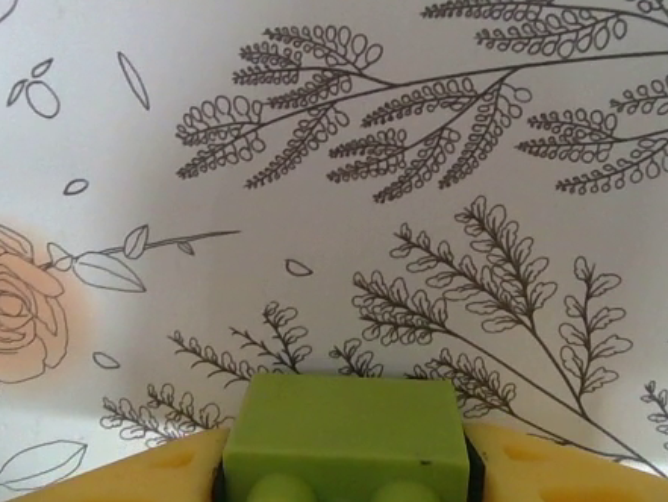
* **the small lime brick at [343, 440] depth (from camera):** 0.079 m
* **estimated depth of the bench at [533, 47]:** 0.076 m
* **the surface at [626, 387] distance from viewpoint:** 0.091 m
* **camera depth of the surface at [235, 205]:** 0.088 m
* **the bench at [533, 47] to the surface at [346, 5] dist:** 0.025 m
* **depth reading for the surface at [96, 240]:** 0.093 m
